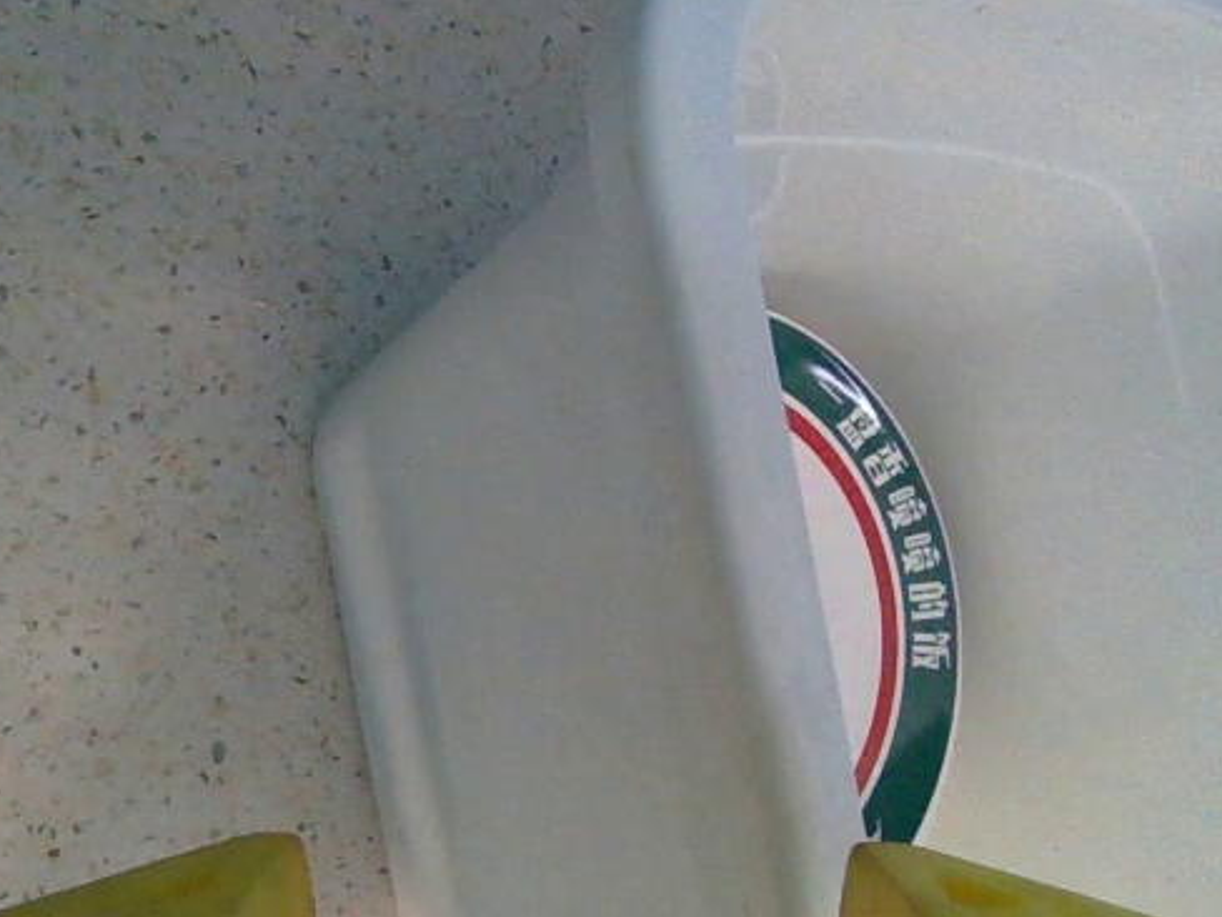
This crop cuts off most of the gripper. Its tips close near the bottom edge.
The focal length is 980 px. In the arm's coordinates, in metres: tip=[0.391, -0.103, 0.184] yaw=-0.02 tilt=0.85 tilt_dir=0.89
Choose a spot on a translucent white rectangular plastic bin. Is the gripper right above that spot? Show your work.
Translucent white rectangular plastic bin: at (1047, 174)
Spot straight below the gripper: (170, 769)
Gap right in the picture ≈ 0.160 m
Gap up in the picture ≈ 0.142 m
Picture right, in the arm's axes = (cos(yaw), sin(yaw)) = (cos(-0.02), sin(-0.02)) = (1.000, -0.020)
Picture up, in the arm's axes = (-sin(yaw), cos(yaw)) = (0.020, 1.000)
Move = gap right × picture right + gap up × picture up = 0.160 × (1.000, -0.020) + 0.142 × (0.020, 1.000) = (0.163, 0.139) m
New position = tip + move = (0.391, -0.103) + (0.163, 0.139) = (0.554, 0.036) m
Length of the move = √(0.163² + 0.139²) = 0.214 m
Lined up (within 0.02 m)? 0.214 ≥ 0.02, so no
